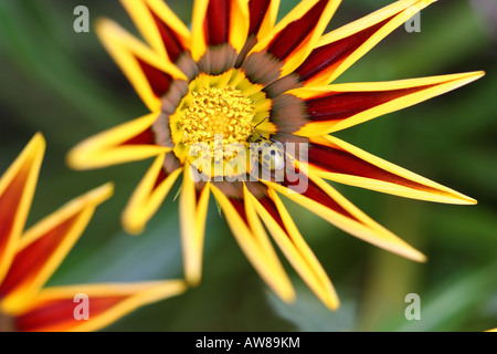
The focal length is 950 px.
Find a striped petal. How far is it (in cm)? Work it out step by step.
Position in the image: (355, 103)
Edge pixels: (271, 118), (483, 74)
Span in pixels = √((483 - 271)² + (118 - 74)²) = 217 px
Actual span ≈ 3.3 cm
Depth = focal length × actual span / span in pixels = 950 × 3.3 / 217 = 14.4 cm
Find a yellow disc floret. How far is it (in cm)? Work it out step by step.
Position in the image: (219, 122)
Edge pixels: (196, 166), (244, 75)
Span in pixels = √((244 - 196)² + (166 - 75)²) = 103 px
Actual span ≈ 1.6 cm
Depth = focal length × actual span / span in pixels = 950 × 1.6 / 103 = 14.8 cm
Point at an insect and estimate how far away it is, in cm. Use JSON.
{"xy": [267, 152], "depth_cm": 15.2}
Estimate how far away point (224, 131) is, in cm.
15.2
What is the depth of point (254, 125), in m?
0.155
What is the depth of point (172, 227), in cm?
16.2
